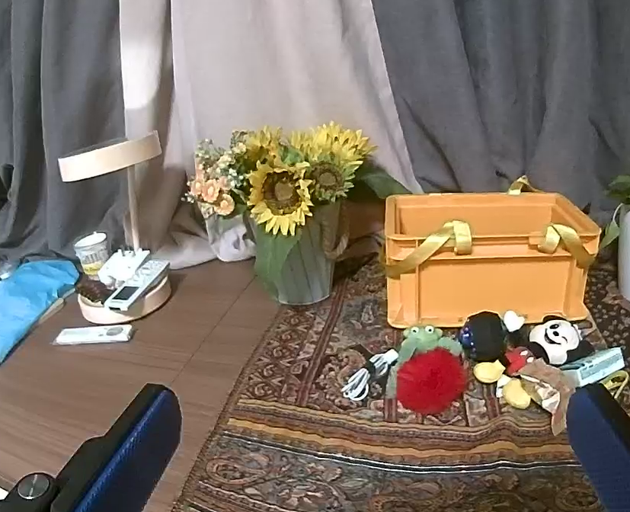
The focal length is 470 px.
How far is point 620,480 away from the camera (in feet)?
0.231

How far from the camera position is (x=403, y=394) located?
47.8 cm

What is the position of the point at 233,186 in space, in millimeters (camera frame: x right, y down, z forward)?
(-108, -91, 607)

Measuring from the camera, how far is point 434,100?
27.81 inches

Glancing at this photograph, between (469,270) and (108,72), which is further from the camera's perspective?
(108,72)

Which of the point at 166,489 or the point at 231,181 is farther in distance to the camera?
the point at 231,181

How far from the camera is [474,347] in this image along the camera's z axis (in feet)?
1.730

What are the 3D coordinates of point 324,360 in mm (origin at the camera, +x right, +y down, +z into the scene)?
(10, 134, 595)

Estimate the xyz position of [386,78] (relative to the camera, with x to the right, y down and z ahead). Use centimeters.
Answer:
(12.1, -31.4, 77.9)

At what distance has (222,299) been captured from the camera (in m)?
0.786

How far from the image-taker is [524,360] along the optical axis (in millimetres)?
485

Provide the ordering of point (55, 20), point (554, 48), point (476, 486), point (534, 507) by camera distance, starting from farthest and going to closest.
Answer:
point (55, 20) → point (554, 48) → point (476, 486) → point (534, 507)

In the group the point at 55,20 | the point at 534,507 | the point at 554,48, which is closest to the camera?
the point at 534,507

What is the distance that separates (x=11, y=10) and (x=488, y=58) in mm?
936

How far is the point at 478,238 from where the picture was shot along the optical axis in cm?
56.2

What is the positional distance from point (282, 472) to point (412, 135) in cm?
61.4

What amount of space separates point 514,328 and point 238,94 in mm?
568

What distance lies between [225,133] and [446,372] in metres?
0.544

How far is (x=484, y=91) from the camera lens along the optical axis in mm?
678

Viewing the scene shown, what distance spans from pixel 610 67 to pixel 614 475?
77.4cm

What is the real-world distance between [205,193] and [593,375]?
20.85 inches

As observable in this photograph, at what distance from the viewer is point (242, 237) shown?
897 millimetres

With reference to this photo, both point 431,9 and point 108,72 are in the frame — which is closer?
point 431,9
